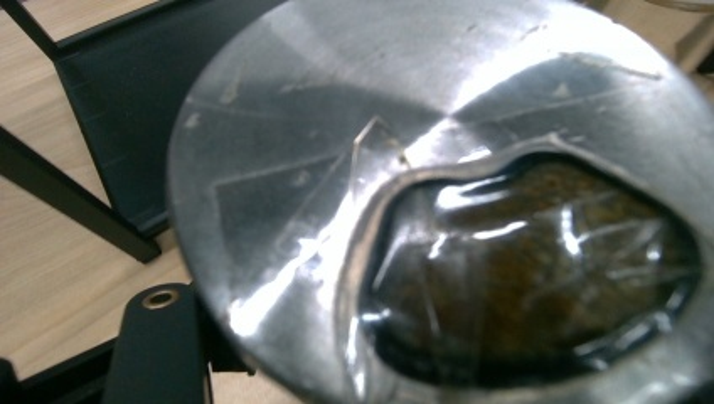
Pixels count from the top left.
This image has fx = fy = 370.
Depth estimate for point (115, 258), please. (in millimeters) Close to 168 millimeters.
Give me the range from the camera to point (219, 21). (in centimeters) Somewhere near 26 centimeters.
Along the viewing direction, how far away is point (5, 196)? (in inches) That's 8 inches.
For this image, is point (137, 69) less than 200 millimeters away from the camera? no
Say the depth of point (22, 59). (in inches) Depth: 10 inches.
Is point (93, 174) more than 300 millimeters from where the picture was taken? no
